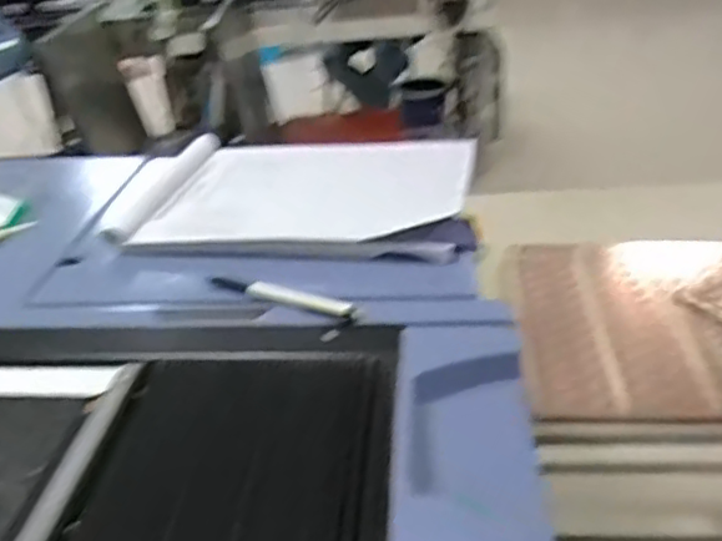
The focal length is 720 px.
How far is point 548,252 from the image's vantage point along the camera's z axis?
0.970 m

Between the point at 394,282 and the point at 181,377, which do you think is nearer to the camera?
the point at 181,377

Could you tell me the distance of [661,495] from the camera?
55.39 inches

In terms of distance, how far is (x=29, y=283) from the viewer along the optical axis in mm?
595

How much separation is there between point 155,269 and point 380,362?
0.720 feet

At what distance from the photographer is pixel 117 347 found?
509 millimetres

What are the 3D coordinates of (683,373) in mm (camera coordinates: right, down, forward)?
(325, 104, 751)

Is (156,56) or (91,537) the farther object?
(156,56)

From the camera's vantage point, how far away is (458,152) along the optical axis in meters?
0.712

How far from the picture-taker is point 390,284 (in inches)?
21.32

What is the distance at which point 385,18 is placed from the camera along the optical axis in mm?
2477

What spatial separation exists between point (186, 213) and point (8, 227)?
0.612 feet

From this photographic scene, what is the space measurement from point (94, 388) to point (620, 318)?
1.968 ft

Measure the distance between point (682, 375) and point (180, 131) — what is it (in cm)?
230.9

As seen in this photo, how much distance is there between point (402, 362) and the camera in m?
0.475

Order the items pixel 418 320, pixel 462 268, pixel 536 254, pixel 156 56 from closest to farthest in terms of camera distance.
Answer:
pixel 418 320 < pixel 462 268 < pixel 536 254 < pixel 156 56

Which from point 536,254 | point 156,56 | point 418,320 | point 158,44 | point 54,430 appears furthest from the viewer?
point 156,56

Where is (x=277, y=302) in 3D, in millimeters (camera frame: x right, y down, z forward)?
(-62, 23, 530)

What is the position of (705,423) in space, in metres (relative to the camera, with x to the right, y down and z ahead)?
(0.321, 0.143, 0.697)

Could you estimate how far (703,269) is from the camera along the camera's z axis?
0.921 meters

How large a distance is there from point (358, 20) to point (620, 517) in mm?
1812

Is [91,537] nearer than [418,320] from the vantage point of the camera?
Yes

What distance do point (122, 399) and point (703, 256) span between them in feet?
2.457
